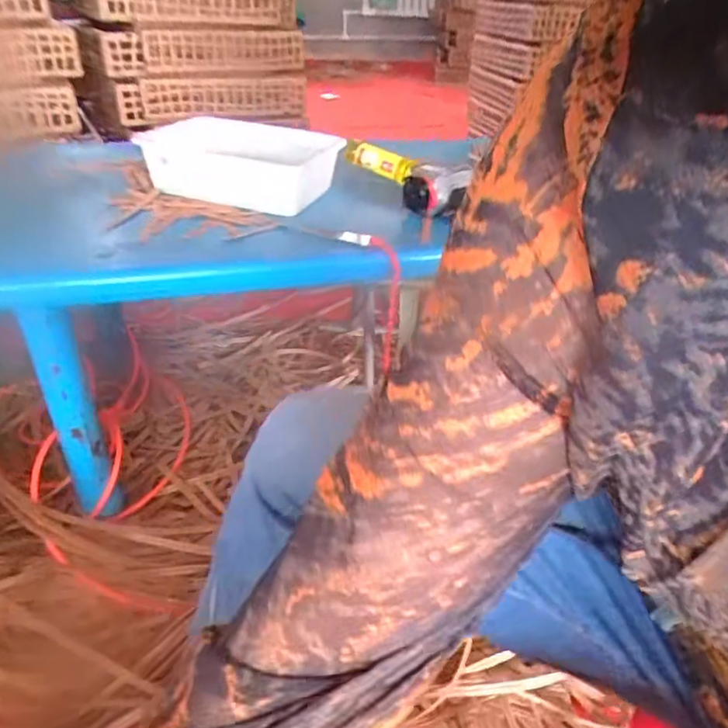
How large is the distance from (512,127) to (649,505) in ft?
0.456

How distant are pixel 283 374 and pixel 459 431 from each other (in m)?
1.177

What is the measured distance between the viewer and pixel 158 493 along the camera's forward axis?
100.5 cm

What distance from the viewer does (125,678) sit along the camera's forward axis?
0.750 metres

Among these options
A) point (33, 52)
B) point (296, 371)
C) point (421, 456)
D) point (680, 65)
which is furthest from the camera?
point (33, 52)

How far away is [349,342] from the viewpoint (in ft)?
4.882

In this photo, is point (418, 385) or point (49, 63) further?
point (49, 63)

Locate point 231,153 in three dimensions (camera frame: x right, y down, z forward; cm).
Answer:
(-18.4, -29.4, 82.6)

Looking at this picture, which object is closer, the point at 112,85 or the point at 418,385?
the point at 418,385

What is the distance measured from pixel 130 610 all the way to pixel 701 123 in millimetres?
887

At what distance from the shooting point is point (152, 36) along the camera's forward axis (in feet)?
6.889

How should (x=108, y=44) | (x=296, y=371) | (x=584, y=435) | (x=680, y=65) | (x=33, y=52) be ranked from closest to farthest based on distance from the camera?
(x=680, y=65) → (x=584, y=435) → (x=296, y=371) → (x=33, y=52) → (x=108, y=44)

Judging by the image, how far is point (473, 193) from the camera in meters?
0.206

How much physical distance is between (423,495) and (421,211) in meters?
0.682

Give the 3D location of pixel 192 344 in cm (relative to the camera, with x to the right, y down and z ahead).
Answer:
(-41.7, -4.6, 144.2)

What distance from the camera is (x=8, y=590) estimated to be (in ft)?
2.661

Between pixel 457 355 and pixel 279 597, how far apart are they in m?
0.124

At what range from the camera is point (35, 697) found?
0.730 meters

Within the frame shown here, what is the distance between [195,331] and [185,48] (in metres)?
1.323

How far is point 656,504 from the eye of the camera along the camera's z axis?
8.16 inches

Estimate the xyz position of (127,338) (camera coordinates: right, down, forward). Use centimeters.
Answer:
(-52.5, -5.6, 131.6)

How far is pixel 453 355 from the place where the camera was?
0.204 metres
